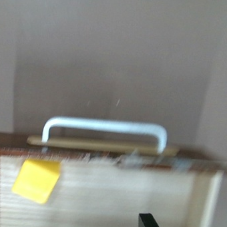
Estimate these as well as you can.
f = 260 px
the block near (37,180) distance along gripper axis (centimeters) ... 17.3
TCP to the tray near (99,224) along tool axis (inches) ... 9.8
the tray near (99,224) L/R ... right
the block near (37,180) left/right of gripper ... left
